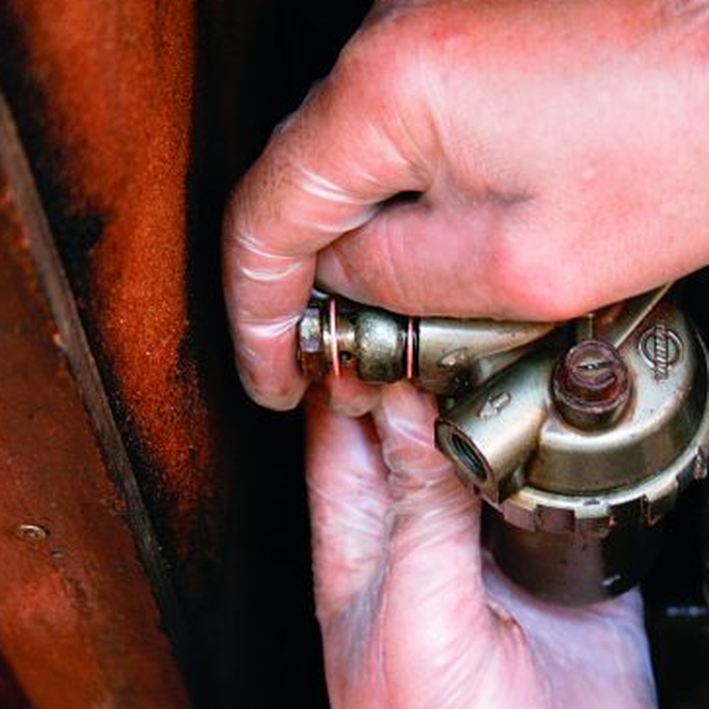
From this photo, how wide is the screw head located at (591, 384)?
2.0 centimetres
